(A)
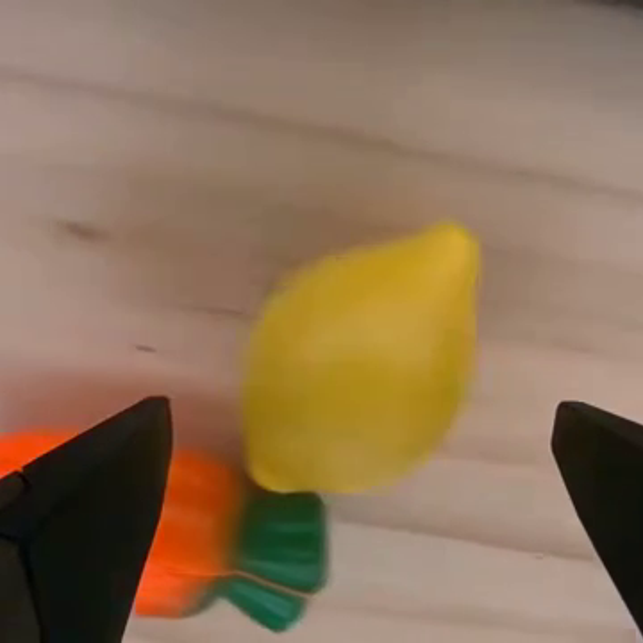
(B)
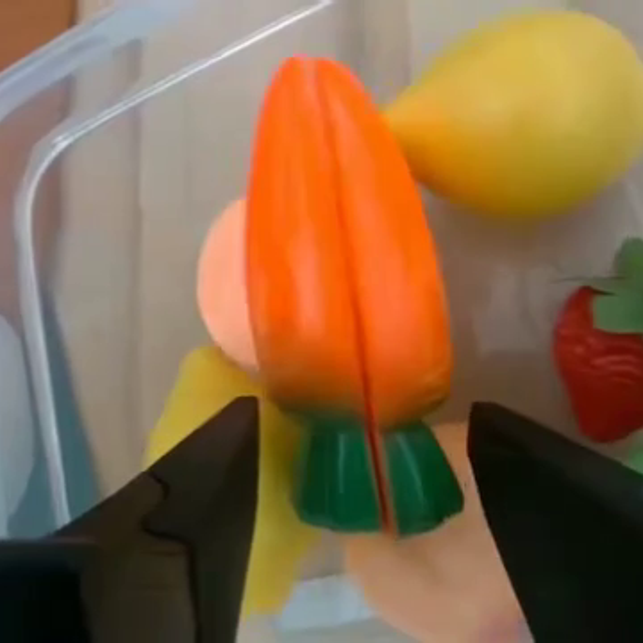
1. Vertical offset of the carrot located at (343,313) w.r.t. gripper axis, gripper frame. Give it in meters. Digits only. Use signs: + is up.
0.023
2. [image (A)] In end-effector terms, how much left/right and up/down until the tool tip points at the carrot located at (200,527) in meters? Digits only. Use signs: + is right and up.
-0.032, -0.027
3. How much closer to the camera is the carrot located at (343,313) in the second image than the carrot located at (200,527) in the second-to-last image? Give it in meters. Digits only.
0.024
